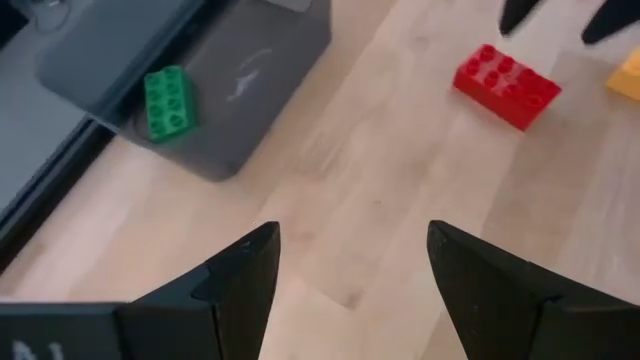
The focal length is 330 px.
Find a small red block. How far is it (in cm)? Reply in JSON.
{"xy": [494, 79], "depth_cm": 22.7}
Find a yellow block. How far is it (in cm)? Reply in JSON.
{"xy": [623, 81], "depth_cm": 22.2}
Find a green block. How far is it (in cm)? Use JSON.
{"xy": [170, 101], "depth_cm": 25.4}
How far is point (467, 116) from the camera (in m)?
0.241
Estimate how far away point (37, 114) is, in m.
0.315
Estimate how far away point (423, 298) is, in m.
0.204
